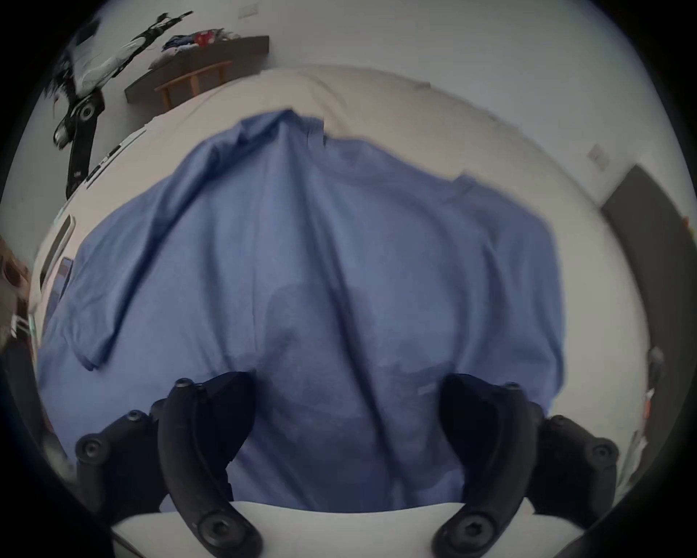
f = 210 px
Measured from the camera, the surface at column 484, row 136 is 0.29 meters away.
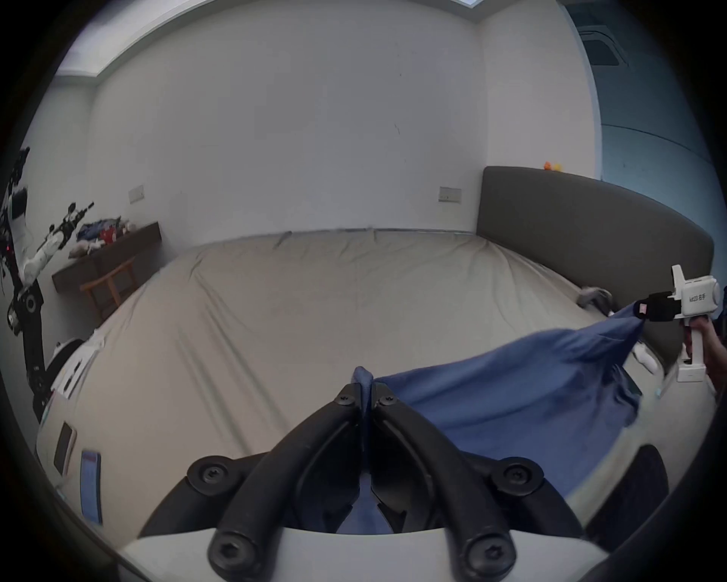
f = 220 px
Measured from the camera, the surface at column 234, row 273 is 0.72 meters away.
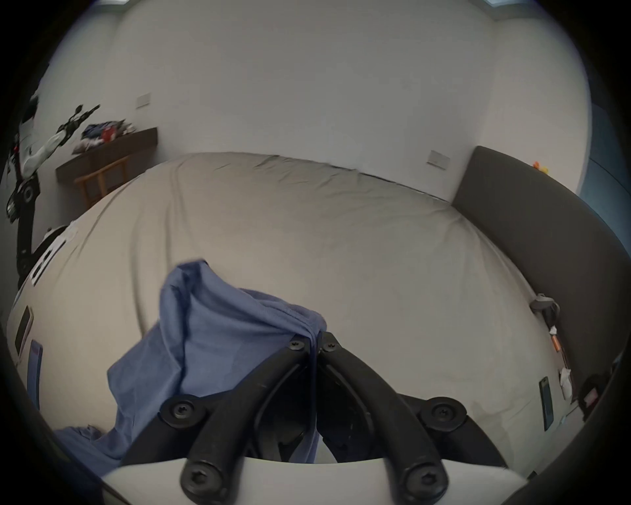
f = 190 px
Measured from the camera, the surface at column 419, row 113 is 0.80 meters away.
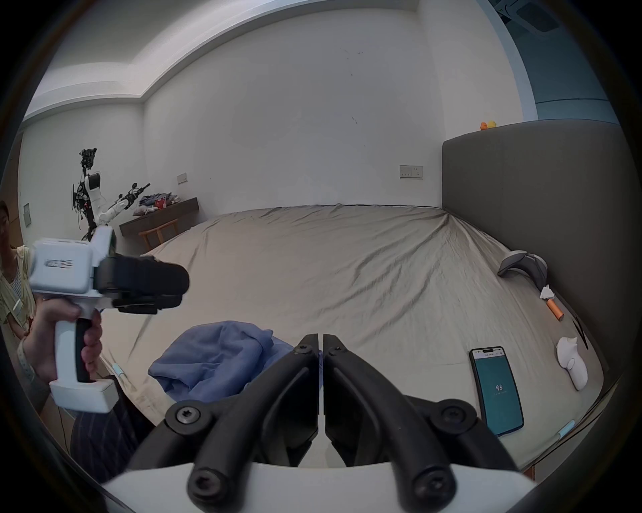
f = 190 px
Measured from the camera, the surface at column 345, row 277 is 0.49 meters away.
